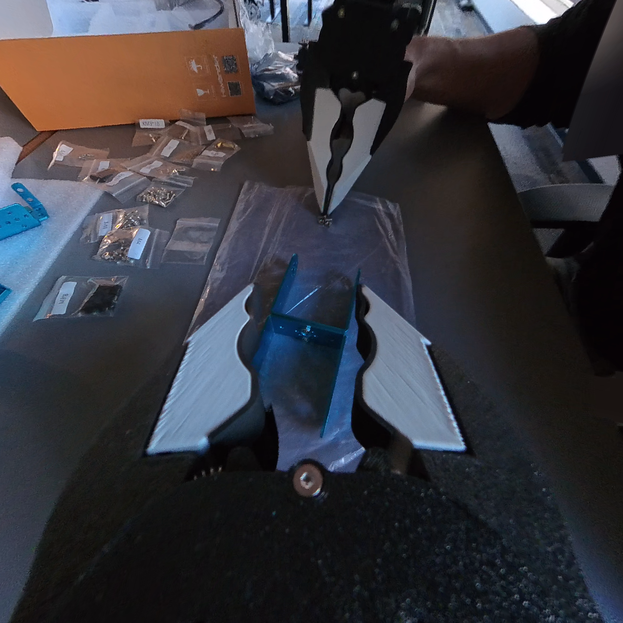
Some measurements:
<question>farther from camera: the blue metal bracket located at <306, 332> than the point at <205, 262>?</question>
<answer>no</answer>
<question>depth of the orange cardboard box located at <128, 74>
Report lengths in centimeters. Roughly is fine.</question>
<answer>around 31 centimeters</answer>
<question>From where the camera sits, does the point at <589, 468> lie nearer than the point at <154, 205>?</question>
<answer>yes</answer>
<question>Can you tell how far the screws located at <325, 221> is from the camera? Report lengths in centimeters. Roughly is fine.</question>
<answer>around 26 centimeters</answer>
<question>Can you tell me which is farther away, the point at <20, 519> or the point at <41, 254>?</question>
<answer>the point at <41, 254></answer>
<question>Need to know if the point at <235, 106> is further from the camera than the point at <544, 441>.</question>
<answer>yes</answer>
